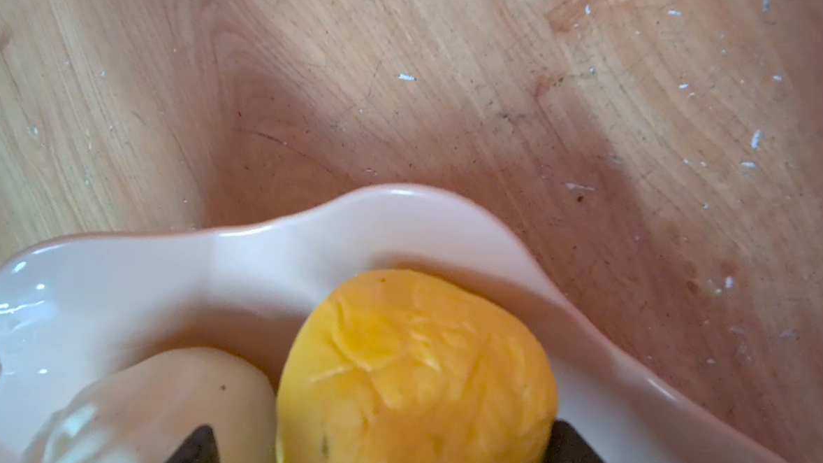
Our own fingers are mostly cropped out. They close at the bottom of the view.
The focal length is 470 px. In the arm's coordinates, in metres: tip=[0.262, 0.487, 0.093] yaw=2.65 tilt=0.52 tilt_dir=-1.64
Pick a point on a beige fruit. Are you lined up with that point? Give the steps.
Beige fruit: pixel (133, 449)
Where the gripper would land: (376, 447)
Offset right in the picture ≈ -0.051 m
Offset up in the picture ≈ -0.002 m
Picture right, in the arm's axes = (cos(yaw), sin(yaw)) = (cos(2.65), sin(2.65)) = (-0.882, 0.472)
Picture up, in the arm's axes = (-sin(yaw), cos(yaw)) = (-0.472, -0.882)
Move = offset right × picture right + offset up × picture up = -0.051 × (-0.882, 0.472) + (-0.002) × (-0.472, -0.882) = (0.046, -0.022) m
Goal = tip + move = (0.262, 0.487) + (0.046, -0.022) = (0.308, 0.465) m
Distance to move = √(0.046² + (-0.022)²) = 0.051 m
Lined up (within 0.02 m)? 0.051 ≥ 0.02, so no
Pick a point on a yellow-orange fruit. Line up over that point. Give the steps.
Yellow-orange fruit: pixel (417, 412)
Where the gripper would land: (376, 447)
Offset right in the picture ≈ 0.010 m
Offset up in the picture ≈ 0.015 m
Picture right, in the arm's axes = (cos(yaw), sin(yaw)) = (cos(2.65), sin(2.65)) = (-0.882, 0.472)
Picture up, in the arm's axes = (-sin(yaw), cos(yaw)) = (-0.472, -0.882)
Move = offset right × picture right + offset up × picture up = 0.010 × (-0.882, 0.472) + 0.015 × (-0.472, -0.882) = (-0.016, -0.009) m
Goal = tip + move = (0.262, 0.487) + (-0.016, -0.009) = (0.246, 0.478) m
Distance to move = √((-0.016)² + (-0.009)²) = 0.018 m
Lined up before moving (within 0.02 m)? 0.018 < 0.02, so yes
